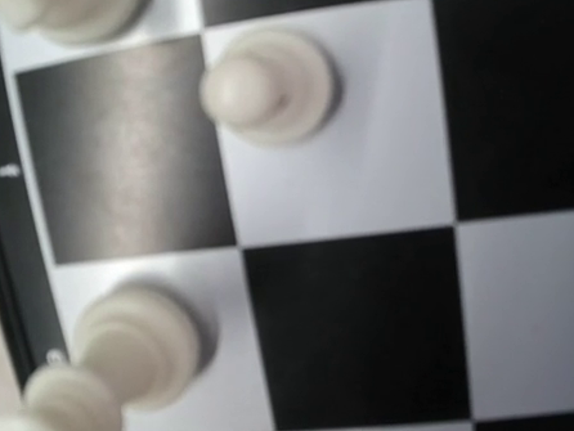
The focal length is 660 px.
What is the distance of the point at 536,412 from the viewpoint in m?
0.094

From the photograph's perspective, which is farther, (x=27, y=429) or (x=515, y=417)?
(x=515, y=417)

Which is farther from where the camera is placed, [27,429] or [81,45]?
[81,45]

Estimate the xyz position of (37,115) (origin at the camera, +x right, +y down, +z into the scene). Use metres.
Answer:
(-0.038, -0.016, 0.098)

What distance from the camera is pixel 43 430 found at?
0.215 feet

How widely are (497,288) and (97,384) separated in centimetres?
5.6

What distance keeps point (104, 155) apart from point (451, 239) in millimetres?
52

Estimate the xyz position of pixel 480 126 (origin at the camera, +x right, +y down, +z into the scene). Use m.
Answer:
(0.026, -0.012, 0.087)

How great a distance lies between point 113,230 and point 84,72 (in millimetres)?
24

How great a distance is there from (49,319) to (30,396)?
0.107ft

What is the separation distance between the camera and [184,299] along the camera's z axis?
100 millimetres

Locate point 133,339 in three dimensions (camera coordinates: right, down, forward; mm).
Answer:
(-22, 17, 91)

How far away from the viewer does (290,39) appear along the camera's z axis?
87 mm

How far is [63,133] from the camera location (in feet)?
0.320

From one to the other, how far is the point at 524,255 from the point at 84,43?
0.070 m

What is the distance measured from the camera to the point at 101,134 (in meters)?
0.096

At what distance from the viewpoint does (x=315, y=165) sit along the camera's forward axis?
92mm

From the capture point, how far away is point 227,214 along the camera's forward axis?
9.6 cm

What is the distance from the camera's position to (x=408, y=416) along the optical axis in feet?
0.321
